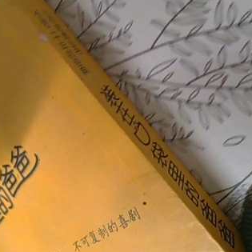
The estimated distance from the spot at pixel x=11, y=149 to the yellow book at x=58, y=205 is 2.5 centimeters.
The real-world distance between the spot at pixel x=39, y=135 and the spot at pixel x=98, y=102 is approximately 2.5 centimeters.
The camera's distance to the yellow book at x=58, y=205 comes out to 10.4 centimeters.
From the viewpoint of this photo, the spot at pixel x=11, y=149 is 10.5 centimeters away.
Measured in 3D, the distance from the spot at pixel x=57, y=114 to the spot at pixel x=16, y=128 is 1.9 centimeters.
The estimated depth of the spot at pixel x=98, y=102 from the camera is 8.5 centimeters.
